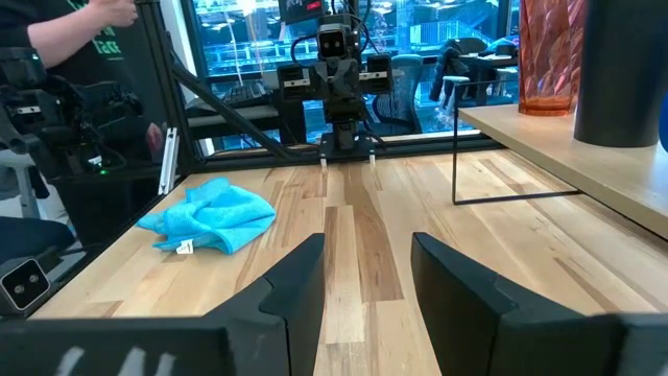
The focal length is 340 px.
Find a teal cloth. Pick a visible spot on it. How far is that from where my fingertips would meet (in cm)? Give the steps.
Where the fingertips would meet: pixel (374, 247), depth: about 10.9 cm
Teal cloth: pixel (223, 215), depth: about 48.7 cm
Forward = object depth - fingertip depth = 48.7 - 10.9 = 37.8 cm
Right of the fingertips: about -17.9 cm
Down from the fingertips: about 1.8 cm
Straight-line distance = sqrt(forward^2 + right^2 + down^2) = sqrt(37.8^2 + (-17.9)^2 + 1.8^2) = 41.9 cm
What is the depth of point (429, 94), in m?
3.457
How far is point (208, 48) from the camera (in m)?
3.616
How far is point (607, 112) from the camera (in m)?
0.278
